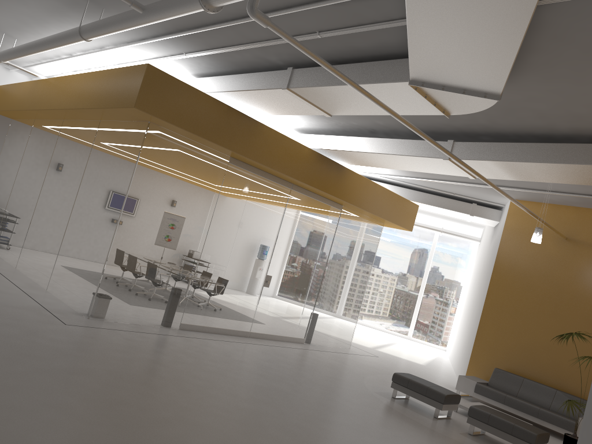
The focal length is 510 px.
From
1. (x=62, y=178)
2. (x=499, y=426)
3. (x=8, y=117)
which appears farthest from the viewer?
(x=8, y=117)

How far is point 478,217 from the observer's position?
13190 millimetres

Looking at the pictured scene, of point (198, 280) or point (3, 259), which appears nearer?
point (198, 280)

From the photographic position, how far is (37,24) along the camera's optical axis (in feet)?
29.5

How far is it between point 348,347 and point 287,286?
9.64ft

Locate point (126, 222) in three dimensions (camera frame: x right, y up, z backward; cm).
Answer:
(-273, -1, -825)

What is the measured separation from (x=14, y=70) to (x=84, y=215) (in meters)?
6.53

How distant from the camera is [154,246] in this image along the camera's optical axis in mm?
8667

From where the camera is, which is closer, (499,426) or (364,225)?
(499,426)

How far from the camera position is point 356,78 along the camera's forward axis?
6434mm

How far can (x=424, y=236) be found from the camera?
20.1 meters

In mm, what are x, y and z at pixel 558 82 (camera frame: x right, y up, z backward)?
(2936, 1553, -5728)

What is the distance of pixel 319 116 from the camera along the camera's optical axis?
9670 mm

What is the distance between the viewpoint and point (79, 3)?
7.43 m

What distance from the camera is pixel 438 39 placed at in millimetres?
4721

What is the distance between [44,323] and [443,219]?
1371 centimetres

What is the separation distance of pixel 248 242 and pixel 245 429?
519 cm

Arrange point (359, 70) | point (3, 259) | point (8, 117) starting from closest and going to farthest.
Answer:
point (359, 70), point (3, 259), point (8, 117)

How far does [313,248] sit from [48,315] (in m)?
5.66

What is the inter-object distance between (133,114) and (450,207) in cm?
847

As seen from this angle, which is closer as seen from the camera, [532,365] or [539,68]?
[539,68]

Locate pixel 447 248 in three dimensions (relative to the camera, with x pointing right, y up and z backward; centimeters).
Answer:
(587, -102, -1983)

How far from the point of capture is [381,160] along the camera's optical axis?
9.68m
